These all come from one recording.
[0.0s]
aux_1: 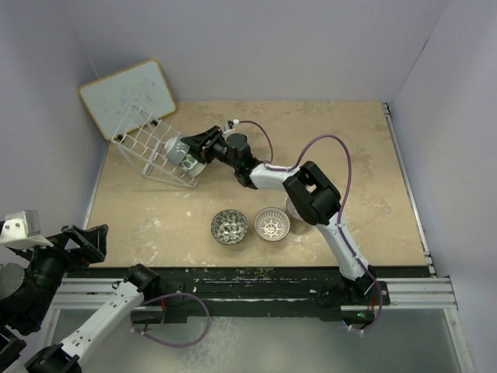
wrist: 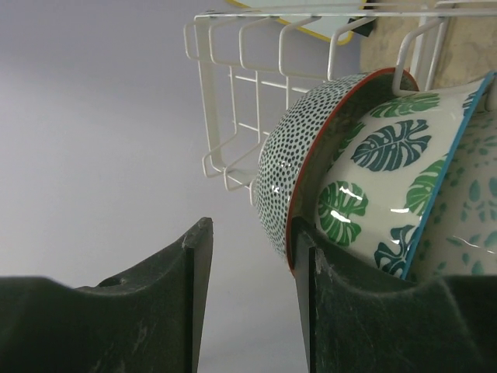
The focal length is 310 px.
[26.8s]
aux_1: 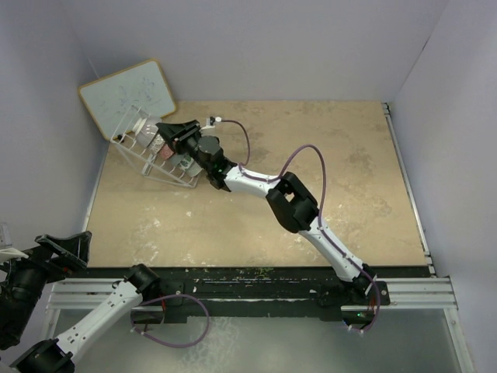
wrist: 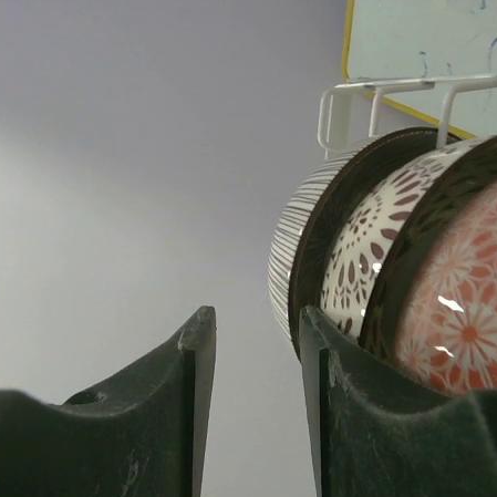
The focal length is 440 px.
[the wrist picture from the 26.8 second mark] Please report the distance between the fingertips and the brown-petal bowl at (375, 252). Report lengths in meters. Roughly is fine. 0.05 m
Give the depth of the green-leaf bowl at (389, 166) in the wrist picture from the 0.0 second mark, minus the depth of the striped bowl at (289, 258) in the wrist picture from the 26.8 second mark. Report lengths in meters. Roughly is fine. -0.05 m
